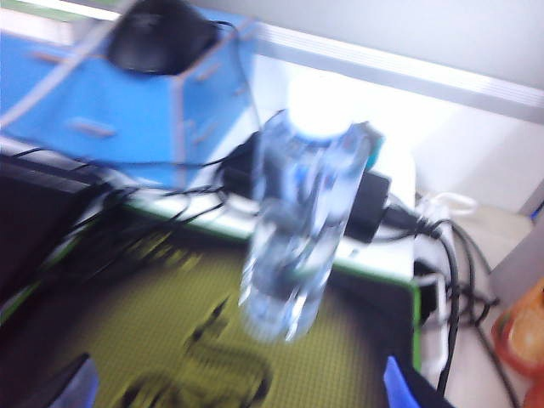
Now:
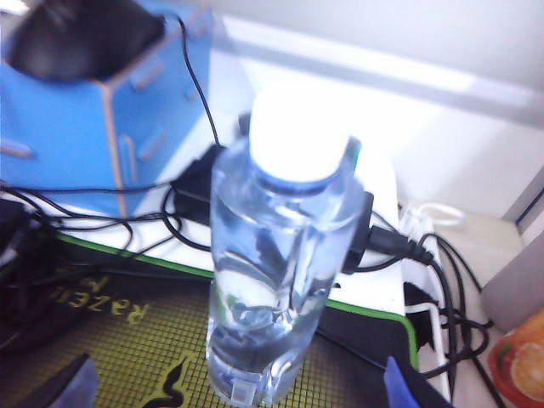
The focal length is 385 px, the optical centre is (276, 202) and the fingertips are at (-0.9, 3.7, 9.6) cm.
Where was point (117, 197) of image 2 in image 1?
[177, 172]
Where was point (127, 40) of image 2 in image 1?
[190, 43]
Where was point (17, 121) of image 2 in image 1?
[104, 105]
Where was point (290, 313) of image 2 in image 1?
[309, 244]
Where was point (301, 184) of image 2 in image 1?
[323, 137]
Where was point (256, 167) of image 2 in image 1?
[293, 126]
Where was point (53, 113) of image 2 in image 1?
[133, 100]
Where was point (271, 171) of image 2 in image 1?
[303, 127]
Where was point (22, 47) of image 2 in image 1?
[116, 45]
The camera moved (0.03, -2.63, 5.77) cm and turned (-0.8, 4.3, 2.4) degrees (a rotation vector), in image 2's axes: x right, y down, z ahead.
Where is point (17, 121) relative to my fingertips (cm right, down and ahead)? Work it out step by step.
Match in image 1: (104, 105)
Lens distortion: small
With the camera's turn undone = (104, 105) rotated by (0.8, -4.3, -2.4) degrees = (63, 104)
Shift in x = 63 - 17 = 46 px
Pixels from centre = 63 - 276 = -213 px
Depth = (focal length × move right - pixels from centre × move ahead) / shift = (385 × 0.03 - (-213) × 5.77) / 46 = (11.55 - (-1229.01)) / 46 = 1240.56 / 46 = 27.0 cm
Right of the camera = (x - centre x) × depth / focal length = (17 - 276) × 27.0 / 385 = -18.2 cm
Down from the camera = (y - centre y) × depth / focal length = (121 - 202) × 27.0 / 385 = -5.7 cm
From the fingertips = (right, down, depth) - fingertips = (-18.2, -5.7, 27.0) - (-0.9, 3.7, 9.6) = (-17.3, -9.4, 17.4) cm
Would the fingertips close on that exact spot? no
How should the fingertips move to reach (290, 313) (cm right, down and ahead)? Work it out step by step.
Match in image 1: (309, 244)
Lens distortion: small
With the camera's turn undone = (309, 244) rotated by (0.8, -4.3, -2.4) degrees = (282, 238)
Shift in y = 238 - 313 = -75 px
Pixels from centre = 238 - 202 = 36 px
Depth = (focal length × move down - pixels from centre × move ahead) / shift = (385 × (-2.63) - 36 × 5.77) / (-75) = (-1012.55 - 207.72) / (-75) = -1220.27 / (-75) = 16.3 cm
Right of the camera = (x - centre x) × depth / focal length = (290 - 276) × 16.3 / 385 = 0.6 cm
Down from the camera = (y - centre y) × depth / focal length = (313 - 202) × 16.3 / 385 = 4.7 cm
From the fingertips = (right, down, depth) - fingertips = (0.6, 4.7, 16.3) - (-0.9, 3.7, 9.6) = (1.5, 1.0, 6.7) cm
Would the fingertips close on that exact spot? no
